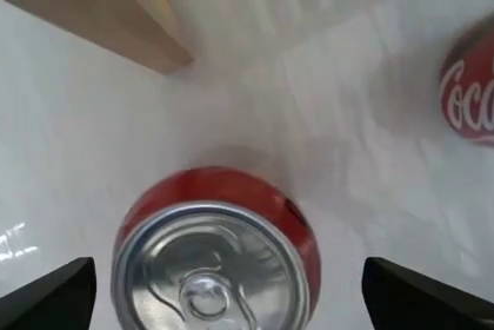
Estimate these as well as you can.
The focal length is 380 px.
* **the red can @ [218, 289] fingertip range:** 0.016m
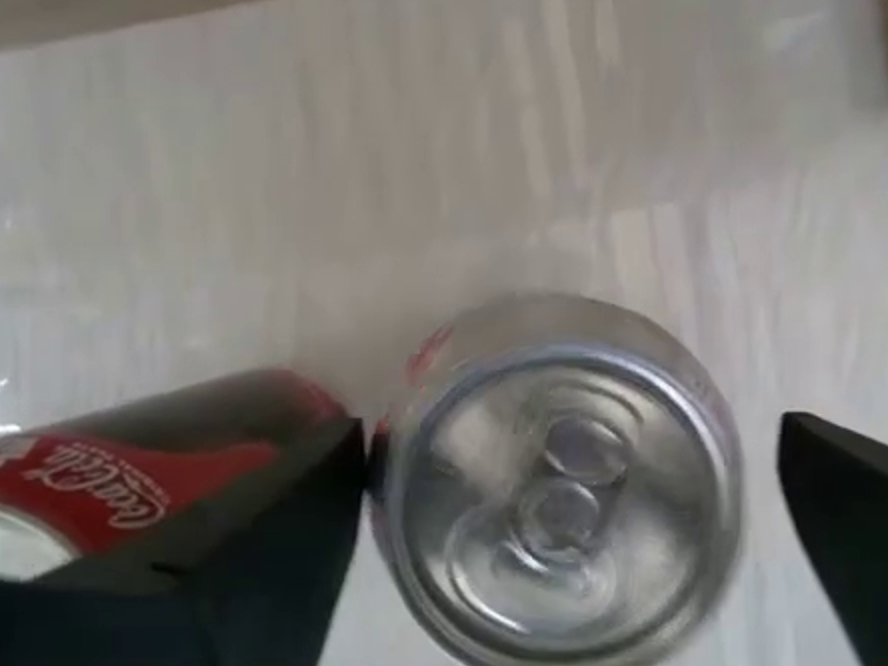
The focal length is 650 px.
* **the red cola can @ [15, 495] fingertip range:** 0.087m
